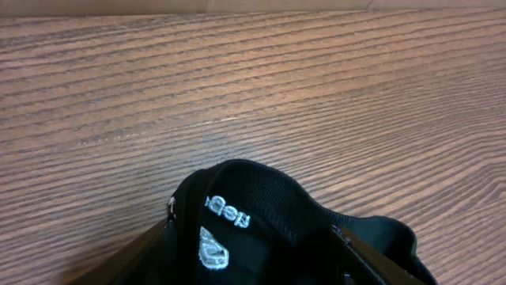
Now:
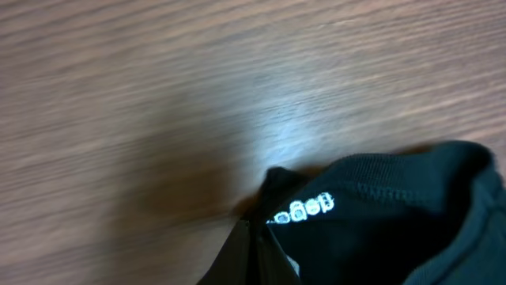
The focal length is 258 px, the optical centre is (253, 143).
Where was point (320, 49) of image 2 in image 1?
[207, 142]
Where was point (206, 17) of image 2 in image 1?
[89, 113]
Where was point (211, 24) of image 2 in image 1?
[94, 120]
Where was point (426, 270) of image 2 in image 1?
out of view
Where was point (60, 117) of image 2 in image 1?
out of view
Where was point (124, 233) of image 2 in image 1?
out of view
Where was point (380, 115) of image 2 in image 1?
hidden
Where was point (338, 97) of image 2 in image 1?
hidden
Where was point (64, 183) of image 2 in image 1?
out of view
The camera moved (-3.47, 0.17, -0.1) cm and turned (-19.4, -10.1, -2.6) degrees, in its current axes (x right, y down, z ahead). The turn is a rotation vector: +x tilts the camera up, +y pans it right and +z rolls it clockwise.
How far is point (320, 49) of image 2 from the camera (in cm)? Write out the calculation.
Same point in image 1: (207, 142)
Lens distortion: small
With the camera's turn undone = (207, 142) rotated by (19.4, 10.1, 2.6) degrees = (254, 50)
Parallax in x = 254 − 320 = -66 px
Pixels from centre = 254 − 253 = 1 px
Depth = (focal length × move right − pixels from centre × move ahead) ÷ parallax = (258 × (-3.47) − 1 × (-0.1)) ÷ (-66) = (-895.26 − (-0.1)) ÷ (-66) = -895.16 ÷ (-66) = 13.6 cm
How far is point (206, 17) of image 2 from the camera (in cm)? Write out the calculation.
Same point in image 1: (89, 113)
Lens distortion: small
With the camera's turn undone = (89, 113) rotated by (19.4, 10.1, 2.6) degrees = (138, 18)
Parallax in x = 138 − 206 = -68 px
Pixels from centre = 138 − 253 = -115 px
Depth = (focal length × move right − pixels from centre × move ahead) ÷ parallax = (258 × (-3.47) − (-115) × (-0.1)) ÷ (-68) = (-895.26 − 11.5) ÷ (-68) = -906.76 ÷ (-68) = 13.3 cm
